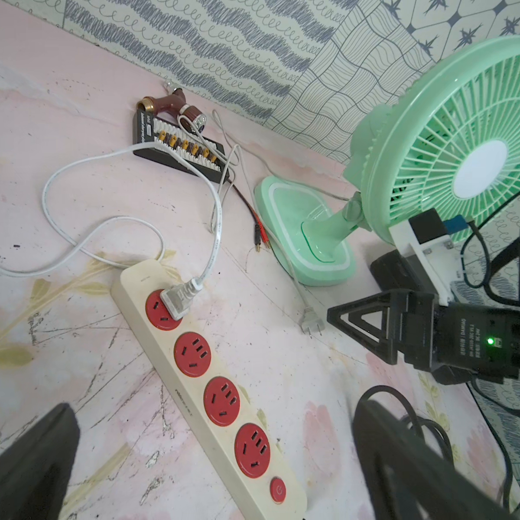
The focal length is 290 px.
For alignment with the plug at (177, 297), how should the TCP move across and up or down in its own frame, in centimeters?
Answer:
Left: 3.4 cm, down: 5.9 cm
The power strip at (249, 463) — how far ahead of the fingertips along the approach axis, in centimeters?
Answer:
8.0 cm
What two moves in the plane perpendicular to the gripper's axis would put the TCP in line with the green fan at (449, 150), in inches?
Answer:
Right: 8.9 in, up: 1.7 in
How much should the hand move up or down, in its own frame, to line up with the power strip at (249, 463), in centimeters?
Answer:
Down: 16.6 cm
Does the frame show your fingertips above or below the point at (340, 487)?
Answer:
Above
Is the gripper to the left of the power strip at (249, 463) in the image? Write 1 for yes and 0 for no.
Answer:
1
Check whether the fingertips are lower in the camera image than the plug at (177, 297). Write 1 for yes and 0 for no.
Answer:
1
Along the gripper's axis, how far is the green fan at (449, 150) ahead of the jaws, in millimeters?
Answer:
233 mm
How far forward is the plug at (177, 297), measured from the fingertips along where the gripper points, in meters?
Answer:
0.148 m
